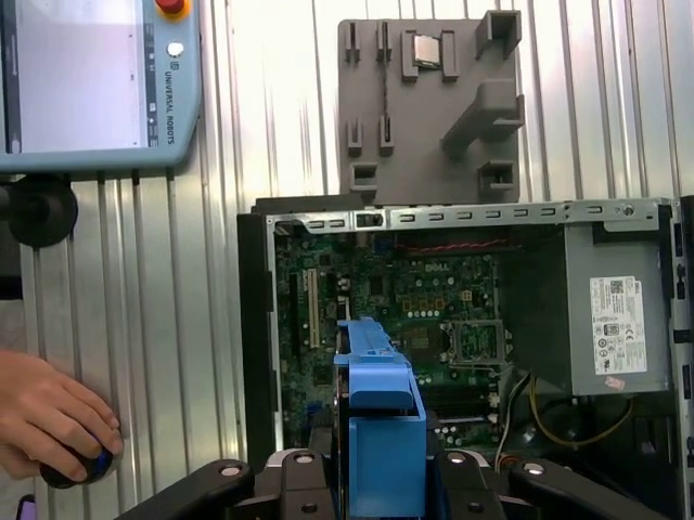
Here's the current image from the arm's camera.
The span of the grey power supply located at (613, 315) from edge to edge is 15 cm.
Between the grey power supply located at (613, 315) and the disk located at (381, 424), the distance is 30 cm.
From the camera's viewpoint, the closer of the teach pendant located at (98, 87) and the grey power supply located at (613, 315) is the grey power supply.
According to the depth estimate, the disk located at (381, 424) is 12 cm from the camera.
